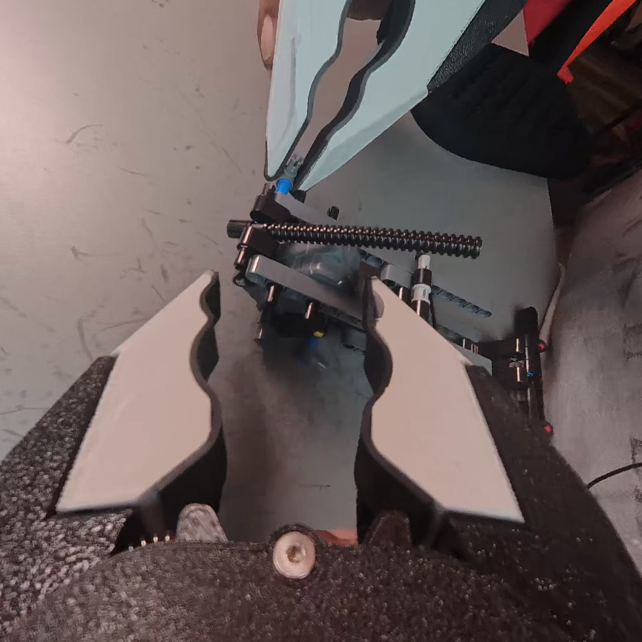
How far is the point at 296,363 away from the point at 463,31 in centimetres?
14.8

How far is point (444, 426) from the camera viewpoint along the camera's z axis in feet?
0.257

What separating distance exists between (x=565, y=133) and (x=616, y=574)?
36.9 centimetres

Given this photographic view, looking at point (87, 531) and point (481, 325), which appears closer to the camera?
point (87, 531)

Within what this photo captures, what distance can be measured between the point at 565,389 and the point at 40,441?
24.2cm

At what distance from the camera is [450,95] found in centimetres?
27.9

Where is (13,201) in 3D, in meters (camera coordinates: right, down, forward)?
(-0.136, -0.053, 0.152)

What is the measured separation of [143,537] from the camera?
62 millimetres

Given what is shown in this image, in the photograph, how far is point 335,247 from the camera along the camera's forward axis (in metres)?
0.140

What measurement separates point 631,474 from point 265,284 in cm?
18.5

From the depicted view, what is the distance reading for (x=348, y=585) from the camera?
0.163 feet

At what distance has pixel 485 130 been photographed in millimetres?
281

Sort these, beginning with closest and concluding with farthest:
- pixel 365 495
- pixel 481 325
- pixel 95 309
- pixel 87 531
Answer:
pixel 87 531, pixel 365 495, pixel 95 309, pixel 481 325

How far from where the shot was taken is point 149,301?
162 millimetres

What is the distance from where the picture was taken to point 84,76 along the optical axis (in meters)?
0.186

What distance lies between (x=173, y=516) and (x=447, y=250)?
11.3 centimetres

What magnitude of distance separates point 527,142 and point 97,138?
0.984ft

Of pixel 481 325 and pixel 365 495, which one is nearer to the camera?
pixel 365 495

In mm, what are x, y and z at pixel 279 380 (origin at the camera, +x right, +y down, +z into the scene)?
(-21, 28, 174)

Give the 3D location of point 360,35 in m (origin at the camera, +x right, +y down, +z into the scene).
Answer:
(0.030, -0.229, 0.297)

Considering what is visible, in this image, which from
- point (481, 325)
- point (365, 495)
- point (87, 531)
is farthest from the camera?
point (481, 325)

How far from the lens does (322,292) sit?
0.139 metres

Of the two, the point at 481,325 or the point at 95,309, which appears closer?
the point at 95,309
